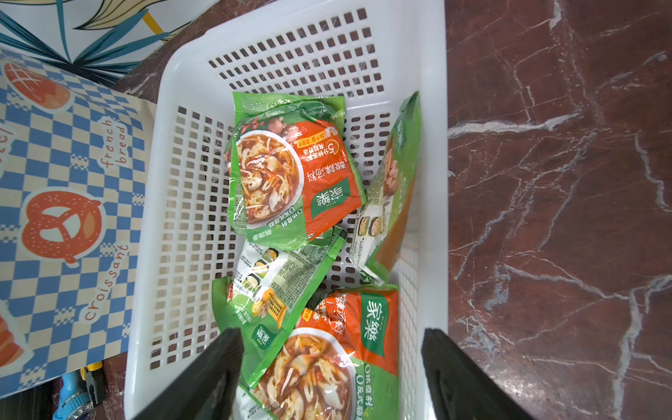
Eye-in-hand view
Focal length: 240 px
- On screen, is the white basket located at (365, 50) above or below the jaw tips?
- above
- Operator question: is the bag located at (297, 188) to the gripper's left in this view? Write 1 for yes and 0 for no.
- 1
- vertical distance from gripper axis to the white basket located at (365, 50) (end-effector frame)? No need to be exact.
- 11 centimetres up
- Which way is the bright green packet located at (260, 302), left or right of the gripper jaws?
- left
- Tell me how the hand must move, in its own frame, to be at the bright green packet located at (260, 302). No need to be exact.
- 8 centimetres left, then 12 centimetres down, then 13 centimetres forward
